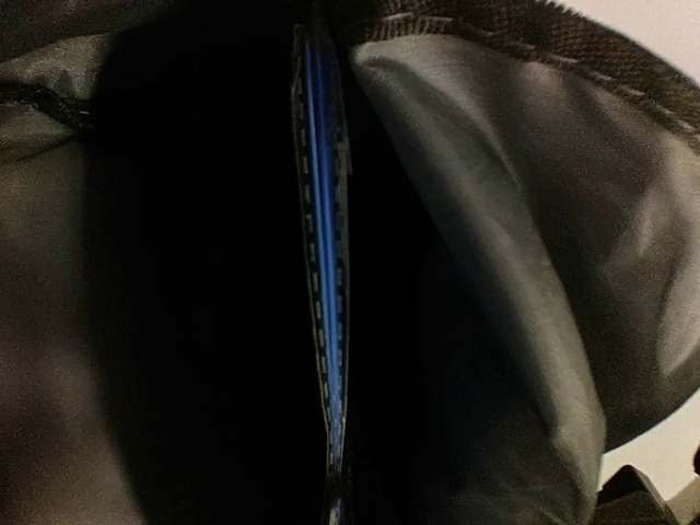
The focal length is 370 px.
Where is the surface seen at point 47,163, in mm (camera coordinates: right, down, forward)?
(-95, -30, 93)

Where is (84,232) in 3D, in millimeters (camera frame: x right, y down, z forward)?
(-84, -8, 102)

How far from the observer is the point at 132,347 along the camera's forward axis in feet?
0.366

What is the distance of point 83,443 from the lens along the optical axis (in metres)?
0.090

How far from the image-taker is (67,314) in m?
0.095

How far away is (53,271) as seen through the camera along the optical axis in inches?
3.63

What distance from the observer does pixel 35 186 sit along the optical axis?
0.089 m

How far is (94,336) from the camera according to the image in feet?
0.333

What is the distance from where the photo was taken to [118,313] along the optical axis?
109 millimetres

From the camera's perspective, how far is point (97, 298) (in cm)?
10.4

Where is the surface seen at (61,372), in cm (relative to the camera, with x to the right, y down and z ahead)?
(-8.7, 3.6, 9.0)

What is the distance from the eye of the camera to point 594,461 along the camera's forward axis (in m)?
0.077
